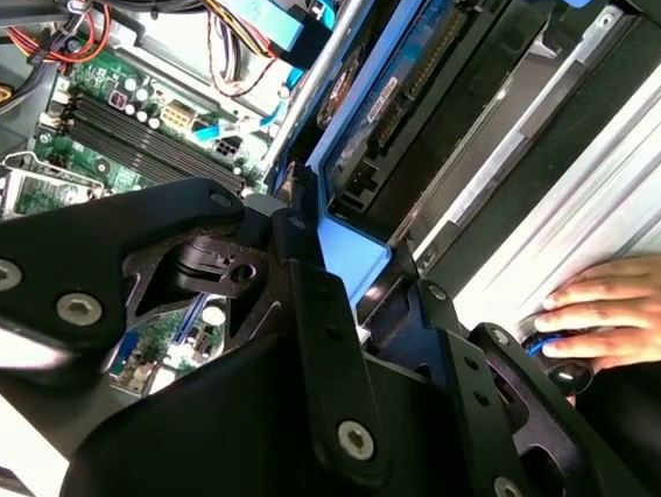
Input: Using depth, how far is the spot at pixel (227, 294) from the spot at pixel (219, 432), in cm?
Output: 5.0
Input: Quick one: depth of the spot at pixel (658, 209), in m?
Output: 0.383
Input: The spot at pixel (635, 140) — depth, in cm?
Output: 35.6
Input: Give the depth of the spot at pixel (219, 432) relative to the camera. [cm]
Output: 6.4
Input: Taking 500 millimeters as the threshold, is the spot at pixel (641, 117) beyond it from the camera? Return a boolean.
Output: False
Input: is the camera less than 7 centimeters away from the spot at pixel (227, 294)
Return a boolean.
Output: False
